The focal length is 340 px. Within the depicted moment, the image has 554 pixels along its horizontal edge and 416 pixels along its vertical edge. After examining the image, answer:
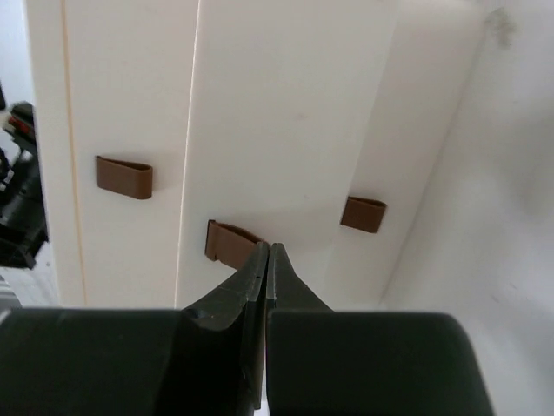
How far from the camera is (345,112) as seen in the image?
0.16m

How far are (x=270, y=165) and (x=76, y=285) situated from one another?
0.19 m

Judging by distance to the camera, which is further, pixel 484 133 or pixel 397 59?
pixel 397 59

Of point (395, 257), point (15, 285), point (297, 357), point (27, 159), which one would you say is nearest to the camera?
point (297, 357)

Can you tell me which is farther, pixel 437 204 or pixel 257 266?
pixel 437 204

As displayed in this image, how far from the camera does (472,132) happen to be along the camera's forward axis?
184 millimetres

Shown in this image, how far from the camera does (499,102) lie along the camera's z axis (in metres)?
0.17

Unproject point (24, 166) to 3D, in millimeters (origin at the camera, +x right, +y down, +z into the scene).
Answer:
(-289, -47, 393)

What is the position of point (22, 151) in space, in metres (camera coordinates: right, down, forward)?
(-0.290, -0.064, 0.390)

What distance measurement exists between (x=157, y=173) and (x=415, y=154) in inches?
6.68

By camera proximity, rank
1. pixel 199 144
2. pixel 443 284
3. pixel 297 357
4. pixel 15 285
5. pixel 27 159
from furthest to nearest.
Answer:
pixel 15 285, pixel 27 159, pixel 443 284, pixel 199 144, pixel 297 357

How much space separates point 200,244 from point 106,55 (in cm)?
12.1

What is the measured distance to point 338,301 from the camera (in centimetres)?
27.4

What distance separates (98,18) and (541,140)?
227 mm

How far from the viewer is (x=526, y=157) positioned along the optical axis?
0.478ft

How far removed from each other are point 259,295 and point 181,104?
0.15 meters

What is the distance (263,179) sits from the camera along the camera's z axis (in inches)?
6.60

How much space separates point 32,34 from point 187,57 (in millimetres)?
83

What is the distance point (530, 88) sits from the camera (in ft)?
0.49

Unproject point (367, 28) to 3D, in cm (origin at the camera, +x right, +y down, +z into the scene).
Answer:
(3.8, -7.5, 14.0)

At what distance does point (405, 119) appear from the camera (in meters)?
0.21

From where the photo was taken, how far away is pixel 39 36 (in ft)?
0.62

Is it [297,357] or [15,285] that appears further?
[15,285]
